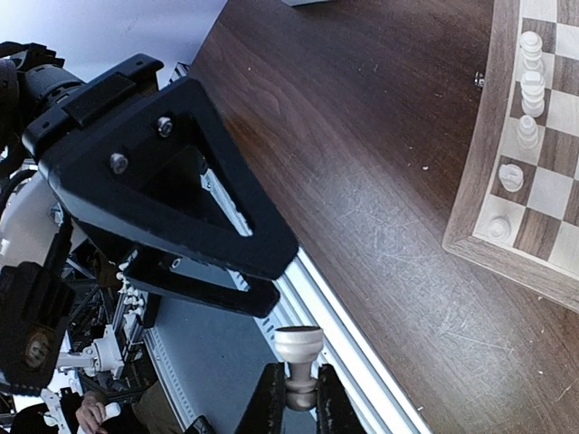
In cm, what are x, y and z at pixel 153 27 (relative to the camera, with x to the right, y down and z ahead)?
(-29.0, -38.6, 50.8)

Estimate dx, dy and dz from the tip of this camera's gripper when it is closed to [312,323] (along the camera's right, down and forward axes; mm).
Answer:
(19, 69, 241)

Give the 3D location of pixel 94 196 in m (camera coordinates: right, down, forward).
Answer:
(-0.060, -0.005, 0.079)

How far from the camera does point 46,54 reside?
0.156 m

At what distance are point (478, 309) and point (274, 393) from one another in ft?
0.710

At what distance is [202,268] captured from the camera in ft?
1.585

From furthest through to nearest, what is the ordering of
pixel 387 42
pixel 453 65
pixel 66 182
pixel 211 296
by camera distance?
pixel 387 42
pixel 453 65
pixel 211 296
pixel 66 182

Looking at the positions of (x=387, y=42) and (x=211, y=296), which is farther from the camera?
(x=387, y=42)

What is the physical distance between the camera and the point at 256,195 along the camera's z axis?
9.9 centimetres

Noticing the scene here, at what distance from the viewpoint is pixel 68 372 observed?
2181mm

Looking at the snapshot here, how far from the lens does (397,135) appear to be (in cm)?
27.3

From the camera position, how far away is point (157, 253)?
0.473 ft

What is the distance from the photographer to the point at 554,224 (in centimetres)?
16.0

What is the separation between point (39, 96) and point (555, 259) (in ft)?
1.110

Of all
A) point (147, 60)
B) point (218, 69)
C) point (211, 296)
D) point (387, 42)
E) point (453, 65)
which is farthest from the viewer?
point (218, 69)

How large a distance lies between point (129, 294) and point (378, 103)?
0.653m

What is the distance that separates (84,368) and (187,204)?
0.995 m

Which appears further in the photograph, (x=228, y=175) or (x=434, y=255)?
(x=434, y=255)

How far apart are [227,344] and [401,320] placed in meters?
0.282

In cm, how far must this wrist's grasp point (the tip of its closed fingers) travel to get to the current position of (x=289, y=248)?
4.4

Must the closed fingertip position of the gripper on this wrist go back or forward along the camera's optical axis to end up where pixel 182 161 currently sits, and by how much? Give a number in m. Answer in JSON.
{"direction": "forward", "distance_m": 0.051}

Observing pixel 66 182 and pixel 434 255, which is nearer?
pixel 66 182

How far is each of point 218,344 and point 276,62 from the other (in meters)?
0.433

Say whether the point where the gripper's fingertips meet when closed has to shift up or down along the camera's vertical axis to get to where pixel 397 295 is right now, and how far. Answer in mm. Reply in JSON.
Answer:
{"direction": "down", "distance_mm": 21}

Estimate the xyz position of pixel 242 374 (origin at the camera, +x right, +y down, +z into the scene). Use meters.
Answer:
(-0.077, 0.239, 0.412)

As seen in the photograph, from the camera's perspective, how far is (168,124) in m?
0.101

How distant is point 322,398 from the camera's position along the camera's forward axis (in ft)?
0.234
